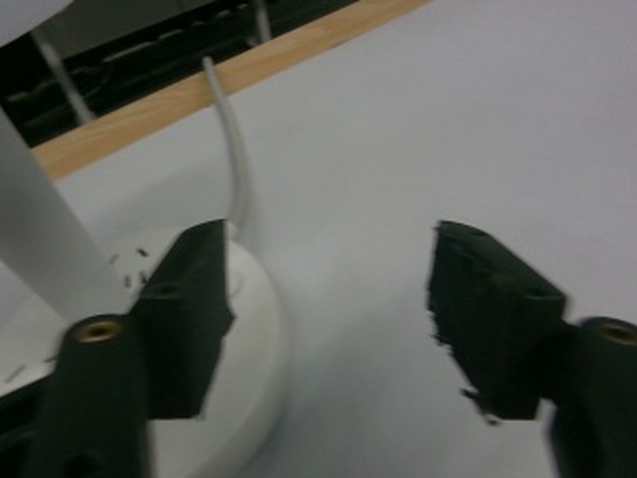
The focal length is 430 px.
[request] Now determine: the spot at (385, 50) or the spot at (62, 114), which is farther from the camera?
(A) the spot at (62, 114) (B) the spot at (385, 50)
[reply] A
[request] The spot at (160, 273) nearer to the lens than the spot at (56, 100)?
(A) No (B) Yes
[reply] B
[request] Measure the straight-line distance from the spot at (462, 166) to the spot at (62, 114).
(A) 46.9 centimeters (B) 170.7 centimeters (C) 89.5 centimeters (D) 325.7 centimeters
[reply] B
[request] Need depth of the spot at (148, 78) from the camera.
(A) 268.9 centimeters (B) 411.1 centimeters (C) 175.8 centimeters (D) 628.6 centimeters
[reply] C
